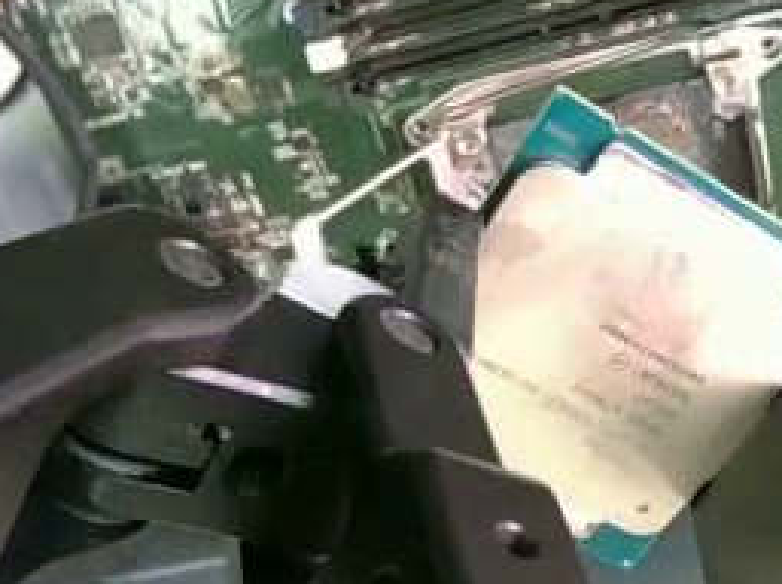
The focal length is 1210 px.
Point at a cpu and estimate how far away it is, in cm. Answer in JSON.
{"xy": [649, 345], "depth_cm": 14.7}
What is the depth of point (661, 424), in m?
0.153
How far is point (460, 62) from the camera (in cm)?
31.1
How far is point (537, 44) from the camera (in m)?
0.309
